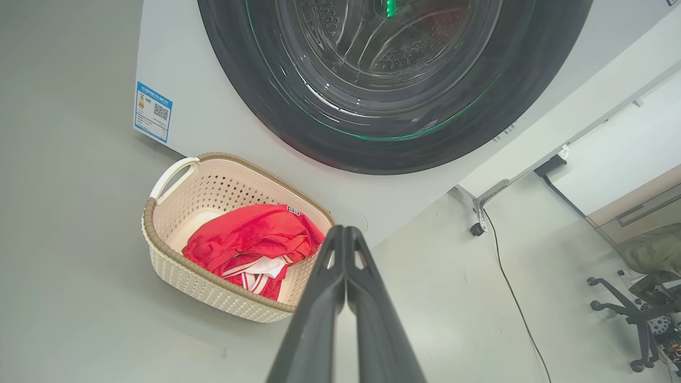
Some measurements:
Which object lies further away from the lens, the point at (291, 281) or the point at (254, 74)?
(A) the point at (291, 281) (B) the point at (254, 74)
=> A
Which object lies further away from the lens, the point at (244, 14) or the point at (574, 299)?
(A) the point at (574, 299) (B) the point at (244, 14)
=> A
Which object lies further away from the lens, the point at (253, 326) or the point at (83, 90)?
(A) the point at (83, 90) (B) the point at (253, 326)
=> A
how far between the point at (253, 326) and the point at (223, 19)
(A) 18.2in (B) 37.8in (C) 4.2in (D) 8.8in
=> A
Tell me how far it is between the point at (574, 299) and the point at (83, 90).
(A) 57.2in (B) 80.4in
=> B
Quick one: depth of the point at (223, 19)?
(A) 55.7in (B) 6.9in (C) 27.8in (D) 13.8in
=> D
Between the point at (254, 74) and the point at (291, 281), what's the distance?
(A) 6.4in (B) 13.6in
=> B
